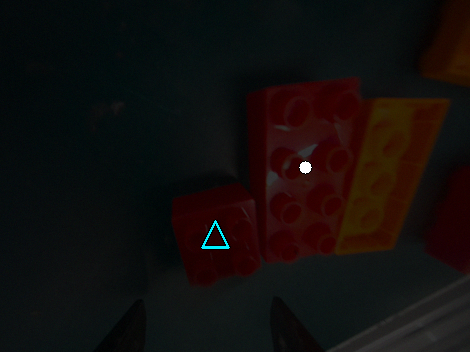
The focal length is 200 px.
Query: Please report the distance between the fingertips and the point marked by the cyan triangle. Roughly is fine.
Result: 0.04 m
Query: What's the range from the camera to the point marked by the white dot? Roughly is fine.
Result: 0.07 m
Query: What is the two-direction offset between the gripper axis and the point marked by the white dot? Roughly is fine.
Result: right 0.03 m, up 0.06 m
